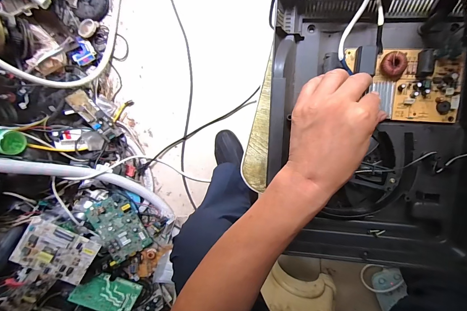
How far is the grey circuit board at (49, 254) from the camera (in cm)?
72.8
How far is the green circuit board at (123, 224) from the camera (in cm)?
83.5
